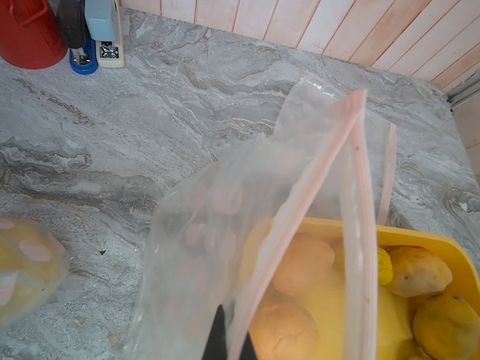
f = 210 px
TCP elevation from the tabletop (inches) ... 8
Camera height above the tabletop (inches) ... 12
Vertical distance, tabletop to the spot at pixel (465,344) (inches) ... 3
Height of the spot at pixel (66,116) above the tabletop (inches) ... 0
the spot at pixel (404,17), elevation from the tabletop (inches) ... 4
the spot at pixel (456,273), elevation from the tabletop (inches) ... 2
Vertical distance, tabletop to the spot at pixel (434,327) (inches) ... 2
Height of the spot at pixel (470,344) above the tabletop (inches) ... 3
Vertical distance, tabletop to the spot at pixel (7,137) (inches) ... 0
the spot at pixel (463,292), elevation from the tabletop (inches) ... 2
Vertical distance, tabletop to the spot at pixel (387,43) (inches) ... 2
